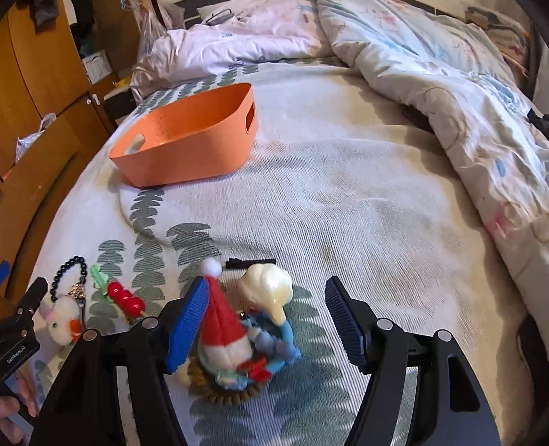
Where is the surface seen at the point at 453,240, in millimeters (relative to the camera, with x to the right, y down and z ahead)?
(170, 16, 160)

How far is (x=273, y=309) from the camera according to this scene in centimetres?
12.3

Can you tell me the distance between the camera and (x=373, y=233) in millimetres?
177

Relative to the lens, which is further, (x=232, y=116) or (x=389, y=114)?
(x=389, y=114)

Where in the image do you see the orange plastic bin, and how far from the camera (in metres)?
[187, 137], 0.190 metres

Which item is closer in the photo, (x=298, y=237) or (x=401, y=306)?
(x=401, y=306)

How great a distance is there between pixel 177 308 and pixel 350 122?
1.060 ft

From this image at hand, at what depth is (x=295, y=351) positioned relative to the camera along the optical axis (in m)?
0.11

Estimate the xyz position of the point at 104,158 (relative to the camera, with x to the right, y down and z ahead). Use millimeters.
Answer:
(-344, -133, 340)

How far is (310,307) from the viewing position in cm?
14.8

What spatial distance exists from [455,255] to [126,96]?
1550 millimetres

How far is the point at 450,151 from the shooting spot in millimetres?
202

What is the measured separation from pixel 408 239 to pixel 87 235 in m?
0.38

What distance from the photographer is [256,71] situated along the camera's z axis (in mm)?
502

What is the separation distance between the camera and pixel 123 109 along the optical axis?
1.03 metres

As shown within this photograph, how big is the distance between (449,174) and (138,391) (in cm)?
32.2

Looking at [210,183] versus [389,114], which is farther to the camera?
[389,114]

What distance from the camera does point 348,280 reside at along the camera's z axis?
0.16 m
